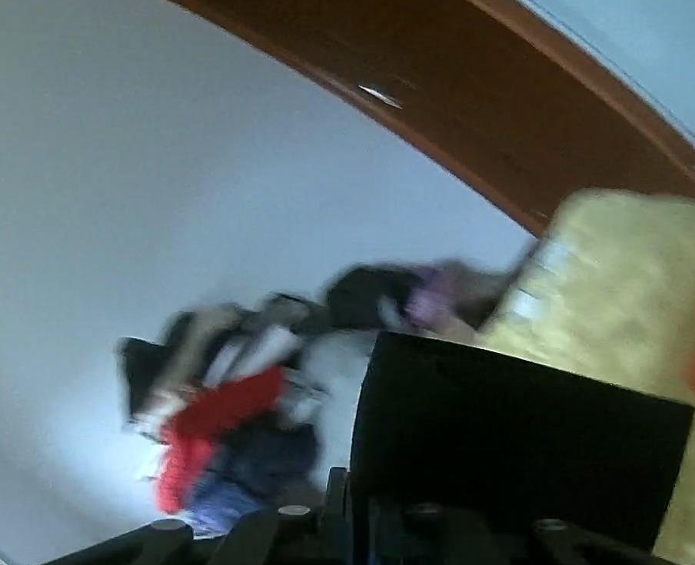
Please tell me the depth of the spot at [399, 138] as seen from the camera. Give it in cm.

About 224.8 centimeters from the camera.

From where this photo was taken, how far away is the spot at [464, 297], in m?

I'd say 2.155 meters.

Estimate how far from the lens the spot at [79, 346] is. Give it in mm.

The depth is 2564 millimeters.

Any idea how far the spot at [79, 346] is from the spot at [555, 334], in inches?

Around 103.1 inches.

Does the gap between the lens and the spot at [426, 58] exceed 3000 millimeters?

No.

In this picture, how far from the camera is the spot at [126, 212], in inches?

Looks like 94.6 inches.

